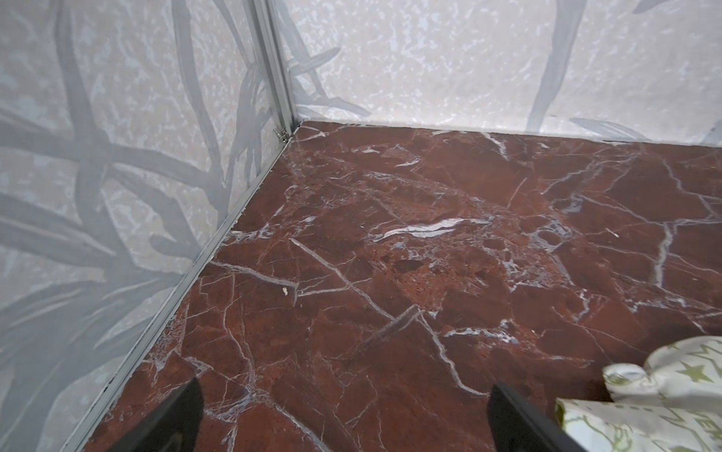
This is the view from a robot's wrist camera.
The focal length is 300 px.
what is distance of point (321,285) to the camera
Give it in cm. Roughly 29 cm from the viewpoint.
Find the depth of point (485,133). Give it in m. 0.43 m or so.
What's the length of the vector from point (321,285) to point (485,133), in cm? They're about 31 cm apart.
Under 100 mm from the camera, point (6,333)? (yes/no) No
